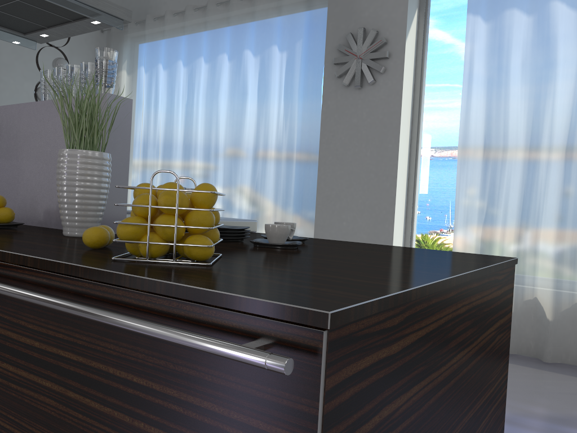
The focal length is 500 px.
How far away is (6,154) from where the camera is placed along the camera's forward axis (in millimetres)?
1902

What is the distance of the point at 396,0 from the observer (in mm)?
4087

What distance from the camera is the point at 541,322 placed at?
3528 mm

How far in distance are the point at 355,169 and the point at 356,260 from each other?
10.2 feet

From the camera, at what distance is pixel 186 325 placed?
71cm

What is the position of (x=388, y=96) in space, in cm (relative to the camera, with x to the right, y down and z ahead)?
(82, -99, 411)

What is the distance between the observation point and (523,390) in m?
2.88

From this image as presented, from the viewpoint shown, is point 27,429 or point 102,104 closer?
point 27,429

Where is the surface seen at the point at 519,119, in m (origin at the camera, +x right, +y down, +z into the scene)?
(1.67, -0.70, 3.61)

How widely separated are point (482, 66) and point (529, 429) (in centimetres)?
257

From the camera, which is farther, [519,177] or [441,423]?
[519,177]

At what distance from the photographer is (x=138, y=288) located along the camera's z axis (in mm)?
766

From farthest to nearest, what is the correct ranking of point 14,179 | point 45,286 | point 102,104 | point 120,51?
point 120,51
point 14,179
point 102,104
point 45,286

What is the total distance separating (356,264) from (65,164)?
2.82 ft

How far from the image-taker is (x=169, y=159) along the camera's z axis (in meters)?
5.64

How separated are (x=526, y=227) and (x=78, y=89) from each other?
3187 mm

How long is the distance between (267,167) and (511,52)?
7.65ft

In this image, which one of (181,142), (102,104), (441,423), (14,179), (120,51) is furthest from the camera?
(120,51)

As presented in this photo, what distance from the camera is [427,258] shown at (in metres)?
1.40

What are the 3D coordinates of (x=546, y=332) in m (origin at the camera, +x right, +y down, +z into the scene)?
(1.79, 0.80, 3.46)

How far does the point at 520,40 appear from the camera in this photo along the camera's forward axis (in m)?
3.62

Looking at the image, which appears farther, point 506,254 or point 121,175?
point 506,254

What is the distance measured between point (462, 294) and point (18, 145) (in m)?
1.64
